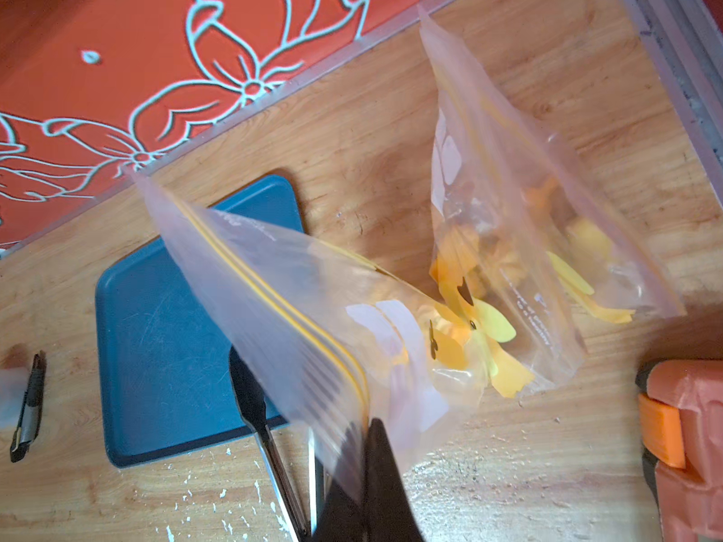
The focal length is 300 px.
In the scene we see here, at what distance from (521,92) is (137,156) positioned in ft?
1.86

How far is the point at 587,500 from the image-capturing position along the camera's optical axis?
24.0 centimetres

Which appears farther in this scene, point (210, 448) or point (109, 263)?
point (109, 263)

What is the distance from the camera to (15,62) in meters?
0.35

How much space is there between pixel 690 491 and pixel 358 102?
0.41 m

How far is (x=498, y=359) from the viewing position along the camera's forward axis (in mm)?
202

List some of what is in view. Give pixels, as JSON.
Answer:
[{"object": "bag", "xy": [298, 290]}, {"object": "yellow zip", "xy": [266, 292]}]

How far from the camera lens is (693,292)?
0.23 m

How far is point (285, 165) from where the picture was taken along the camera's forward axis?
1.287ft

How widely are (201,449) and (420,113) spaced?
458 mm

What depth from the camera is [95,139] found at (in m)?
0.46

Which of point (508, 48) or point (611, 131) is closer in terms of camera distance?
point (611, 131)

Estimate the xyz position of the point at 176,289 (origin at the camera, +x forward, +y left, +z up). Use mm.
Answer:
(433, 260, -23)

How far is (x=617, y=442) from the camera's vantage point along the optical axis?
23.6 centimetres

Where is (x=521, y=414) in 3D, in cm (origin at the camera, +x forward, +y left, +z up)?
(26.4, -13.9, -11.6)

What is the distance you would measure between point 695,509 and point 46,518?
79.1 cm

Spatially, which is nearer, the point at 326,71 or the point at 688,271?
the point at 688,271

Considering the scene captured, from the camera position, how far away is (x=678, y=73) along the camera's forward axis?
9.86 inches
